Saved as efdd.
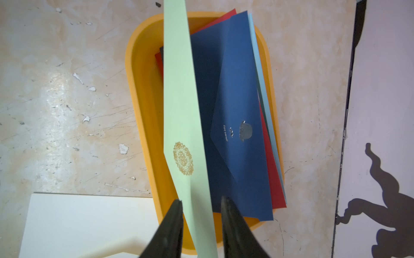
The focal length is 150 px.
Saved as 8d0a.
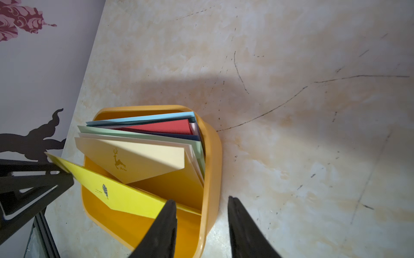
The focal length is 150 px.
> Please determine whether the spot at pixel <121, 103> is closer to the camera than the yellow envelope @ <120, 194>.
no
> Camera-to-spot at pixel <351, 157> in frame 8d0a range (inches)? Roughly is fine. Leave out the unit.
5
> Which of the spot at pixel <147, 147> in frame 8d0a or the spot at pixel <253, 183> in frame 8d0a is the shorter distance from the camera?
spot at pixel <147, 147> in frame 8d0a
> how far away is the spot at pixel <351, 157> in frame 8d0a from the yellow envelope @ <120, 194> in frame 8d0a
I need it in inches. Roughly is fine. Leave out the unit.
9
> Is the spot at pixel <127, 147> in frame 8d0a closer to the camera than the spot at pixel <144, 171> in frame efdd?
yes
